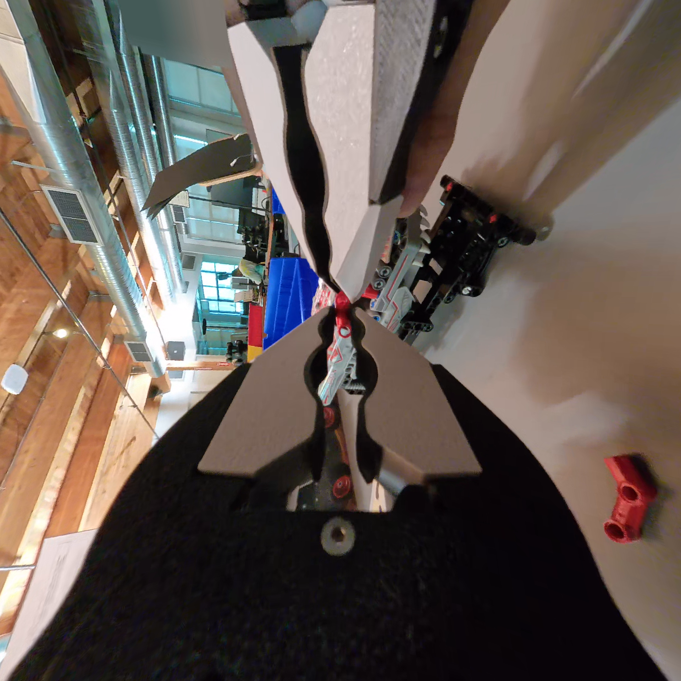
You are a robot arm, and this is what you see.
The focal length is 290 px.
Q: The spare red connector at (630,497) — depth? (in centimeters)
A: 10.2
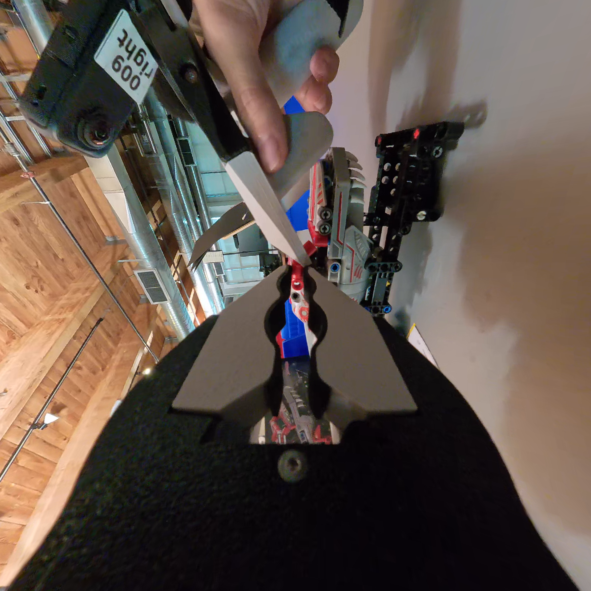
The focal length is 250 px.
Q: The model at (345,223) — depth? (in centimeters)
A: 14.0
